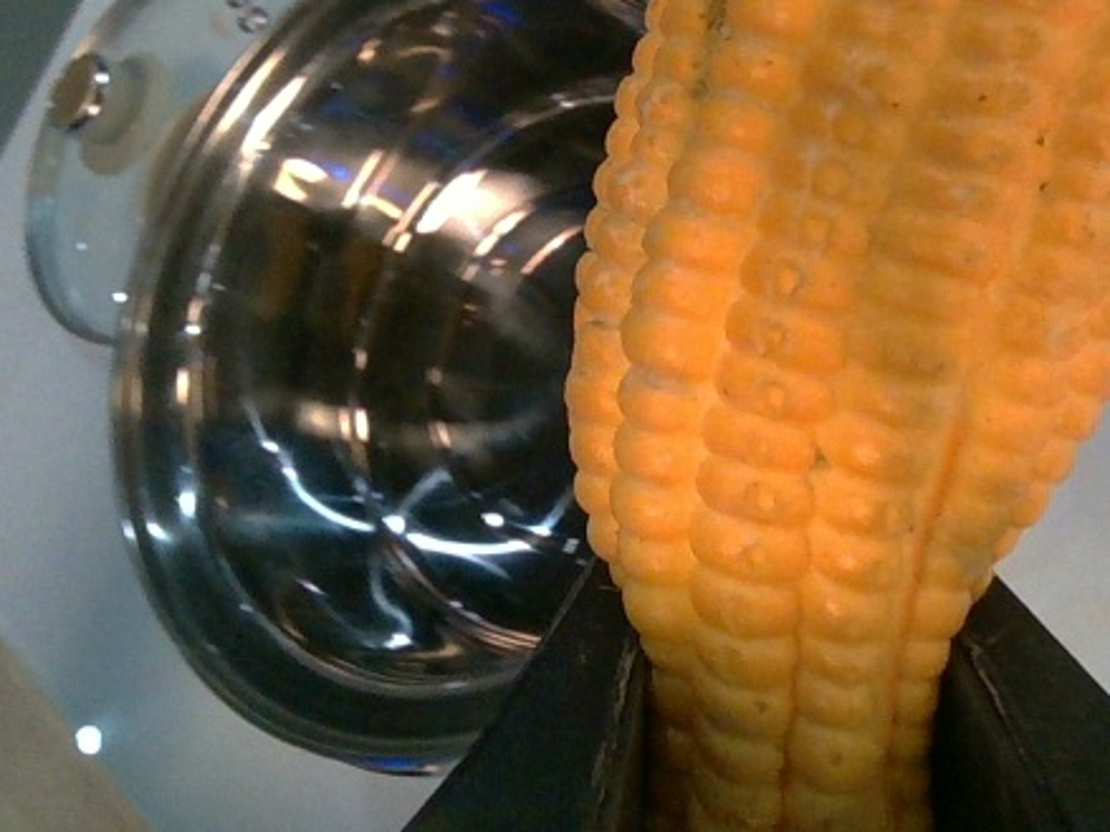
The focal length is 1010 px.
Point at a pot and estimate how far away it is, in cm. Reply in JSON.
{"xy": [370, 378], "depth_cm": 38.5}
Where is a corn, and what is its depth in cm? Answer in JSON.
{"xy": [896, 249], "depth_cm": 6.9}
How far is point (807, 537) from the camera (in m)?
0.072
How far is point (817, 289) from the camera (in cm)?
7.0
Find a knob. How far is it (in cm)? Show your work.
Location: (79, 89)
Edges: (68, 131), (91, 53)
Apparent span = sqrt((91 - 68)^2 + (131 - 53)^2) = 81 px
True span: about 4.3 cm
Depth = focal length * true span / apparent span = 1010 * 4.3 / 81 = 53.6 cm
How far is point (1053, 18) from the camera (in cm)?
6.8
